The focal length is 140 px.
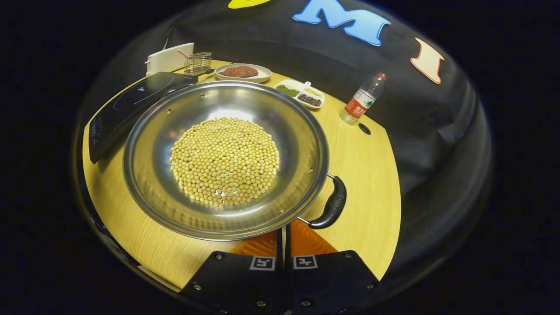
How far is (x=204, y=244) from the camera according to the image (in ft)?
0.420

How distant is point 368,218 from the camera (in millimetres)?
212

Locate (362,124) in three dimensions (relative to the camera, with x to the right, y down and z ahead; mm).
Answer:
(292, -149, 426)

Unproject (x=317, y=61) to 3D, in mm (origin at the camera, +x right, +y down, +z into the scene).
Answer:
(139, -431, 391)

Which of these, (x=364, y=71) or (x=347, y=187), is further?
(x=364, y=71)

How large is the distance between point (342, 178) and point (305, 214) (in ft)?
0.384

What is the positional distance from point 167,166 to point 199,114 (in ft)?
0.372

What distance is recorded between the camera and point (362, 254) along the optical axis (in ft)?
0.535

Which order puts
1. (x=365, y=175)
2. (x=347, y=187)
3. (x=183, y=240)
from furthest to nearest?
(x=365, y=175) > (x=347, y=187) > (x=183, y=240)

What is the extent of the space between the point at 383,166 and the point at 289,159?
30.2cm

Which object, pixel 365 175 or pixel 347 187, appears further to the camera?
pixel 365 175

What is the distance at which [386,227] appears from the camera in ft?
0.675

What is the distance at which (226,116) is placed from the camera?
22.1cm

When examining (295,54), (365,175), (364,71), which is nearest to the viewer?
(365,175)

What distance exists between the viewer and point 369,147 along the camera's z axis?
35.1cm

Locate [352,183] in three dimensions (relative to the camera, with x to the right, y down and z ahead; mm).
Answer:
(144, 52, 254)

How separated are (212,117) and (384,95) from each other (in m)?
0.581

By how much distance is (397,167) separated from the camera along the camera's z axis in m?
0.526

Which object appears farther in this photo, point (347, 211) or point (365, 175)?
point (365, 175)

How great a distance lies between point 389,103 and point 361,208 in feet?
1.597

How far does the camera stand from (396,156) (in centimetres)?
51.6

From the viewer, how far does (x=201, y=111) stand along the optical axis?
0.202 meters

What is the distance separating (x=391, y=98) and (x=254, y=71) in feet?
1.774
